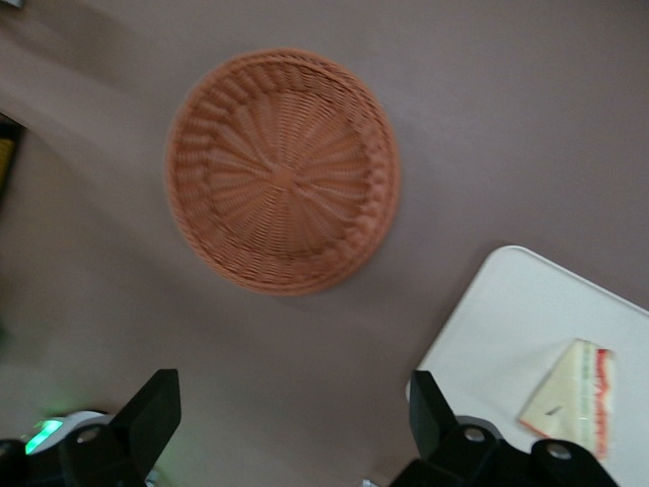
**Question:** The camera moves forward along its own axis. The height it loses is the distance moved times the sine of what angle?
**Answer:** 76°

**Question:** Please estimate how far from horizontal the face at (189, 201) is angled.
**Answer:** 57°

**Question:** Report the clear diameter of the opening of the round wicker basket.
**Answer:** 27.4cm

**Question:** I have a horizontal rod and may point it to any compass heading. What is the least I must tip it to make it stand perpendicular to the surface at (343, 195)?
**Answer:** 90°

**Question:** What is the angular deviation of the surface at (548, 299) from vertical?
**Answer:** 89°

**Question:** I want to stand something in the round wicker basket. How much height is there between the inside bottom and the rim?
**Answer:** 4.6cm

